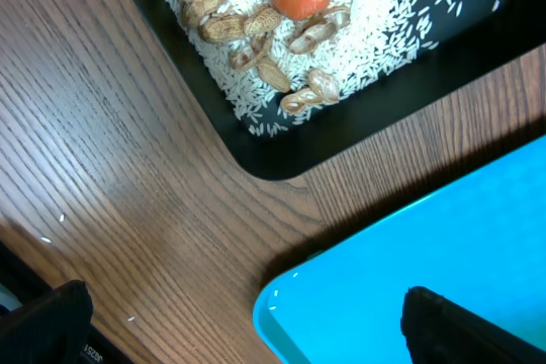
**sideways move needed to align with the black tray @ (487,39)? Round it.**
13 cm to the right

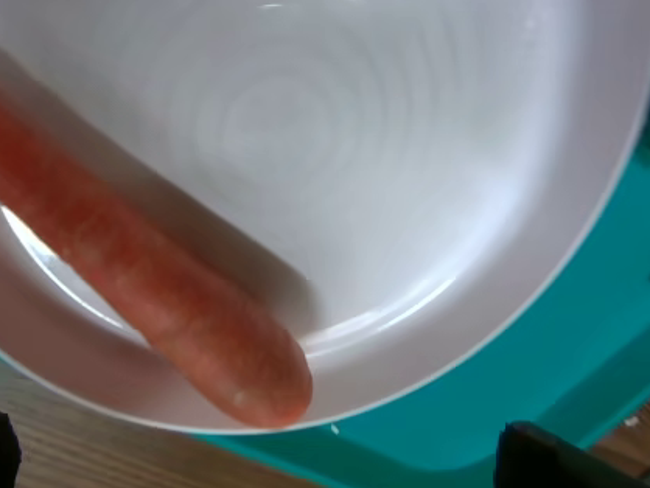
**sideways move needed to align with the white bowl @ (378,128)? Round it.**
3 cm to the right

